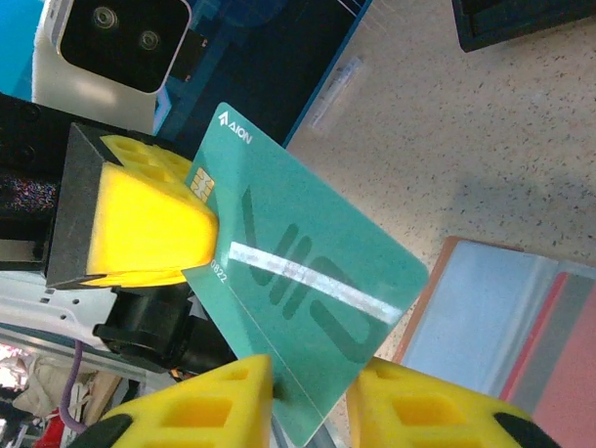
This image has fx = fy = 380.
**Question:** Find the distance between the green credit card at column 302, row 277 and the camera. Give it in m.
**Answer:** 0.090

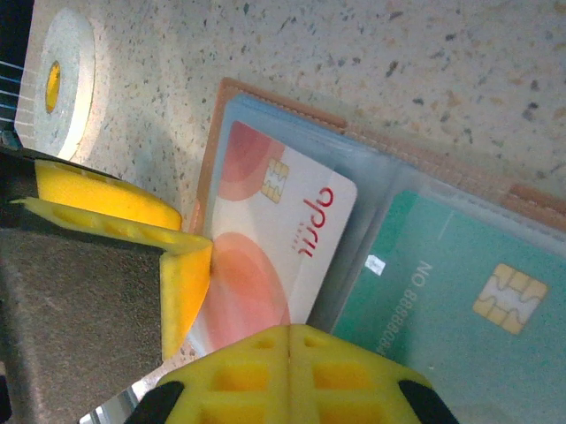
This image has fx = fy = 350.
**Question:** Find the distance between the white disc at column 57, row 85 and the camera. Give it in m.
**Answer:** 0.272

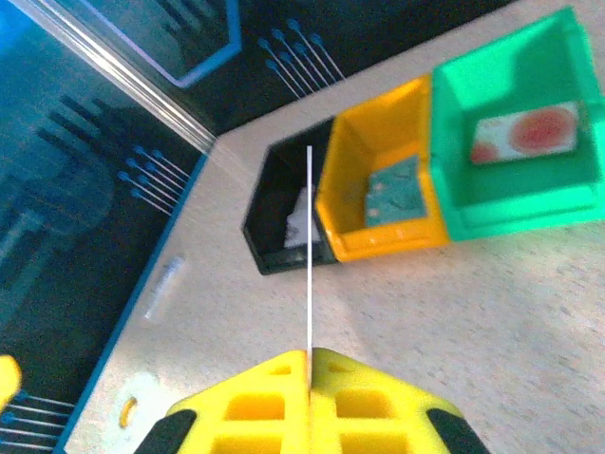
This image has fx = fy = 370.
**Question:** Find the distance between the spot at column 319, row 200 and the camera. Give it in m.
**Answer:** 0.386

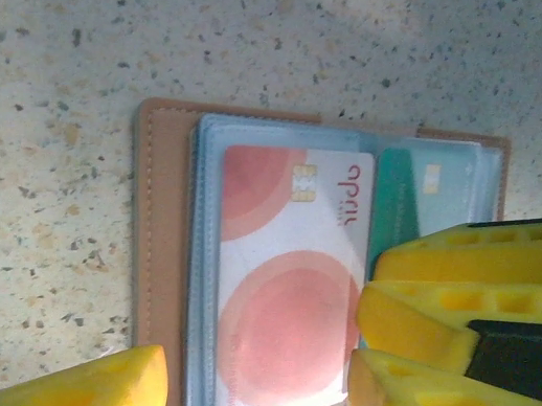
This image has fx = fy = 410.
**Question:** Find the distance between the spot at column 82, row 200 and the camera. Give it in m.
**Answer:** 0.107

